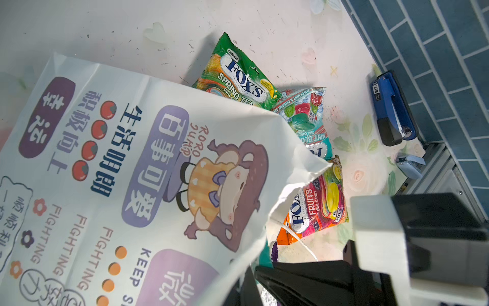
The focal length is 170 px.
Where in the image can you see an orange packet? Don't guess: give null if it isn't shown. x=317, y=204
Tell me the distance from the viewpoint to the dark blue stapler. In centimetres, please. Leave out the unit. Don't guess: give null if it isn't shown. 39.1
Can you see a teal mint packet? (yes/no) Yes
